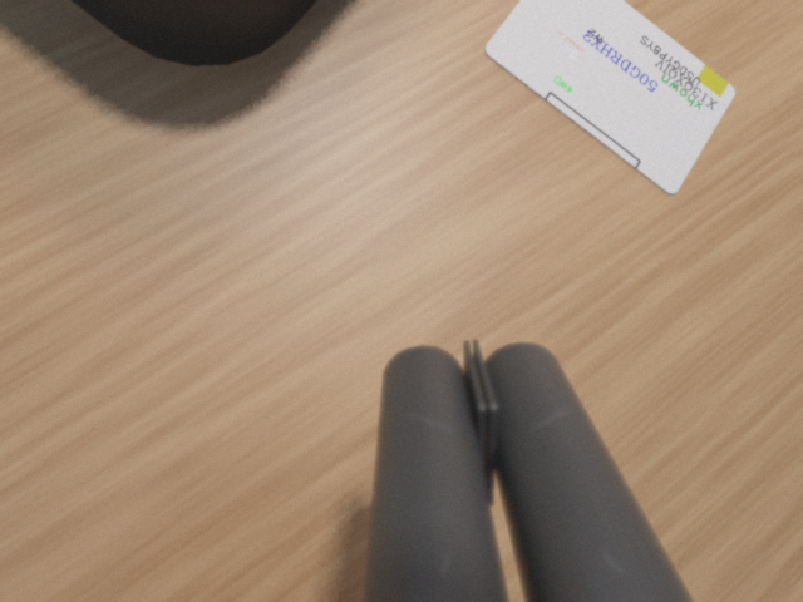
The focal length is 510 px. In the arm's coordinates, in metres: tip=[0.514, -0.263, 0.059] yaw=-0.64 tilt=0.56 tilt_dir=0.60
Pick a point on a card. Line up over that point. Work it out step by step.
Card: at (616, 80)
Going straight down, the gripper lands at: (399, 380)
Error right in the image ≈ 0.083 m
Error up in the image ≈ 0.106 m
Image right, in the arm's axes = (cos(yaw), sin(yaw)) = (cos(-0.64), sin(-0.64)) = (0.802, -0.597)
Image up, in the arm's axes = (-sin(yaw), cos(yaw)) = (0.597, 0.802)
Move = error right * image right + error up * image up = 0.083 * (0.802, -0.597) + 0.106 * (0.597, 0.802) = (0.130, 0.035) m
Goal = tip + move = (0.514, -0.263) + (0.130, 0.035) = (0.644, -0.228) m
Distance to move = sqrt(0.130^2 + 0.035^2) = 0.135 m
Already lined up (within 0.02 m)? 0.135 >= 0.02, so no
